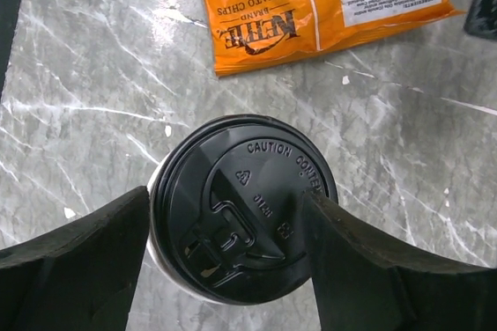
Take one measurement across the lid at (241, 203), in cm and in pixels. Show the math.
Physical size ≈ 8.5 cm
Edges: (207, 297), (273, 119)
Size in the image = √((273 − 207)² + (297 − 119)²) = 190 px
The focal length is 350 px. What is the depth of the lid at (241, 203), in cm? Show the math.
Distance = focal length × physical size ÷ size in the image = 350 × 8.5 ÷ 190 = 15.7 cm
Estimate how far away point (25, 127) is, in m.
0.273
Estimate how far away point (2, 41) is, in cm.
26.6
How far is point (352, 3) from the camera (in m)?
0.240
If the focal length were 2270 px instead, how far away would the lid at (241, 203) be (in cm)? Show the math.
Distance = focal length × physical size ÷ size in the image = 2270 × 8.5 ÷ 190 = 101.6 cm
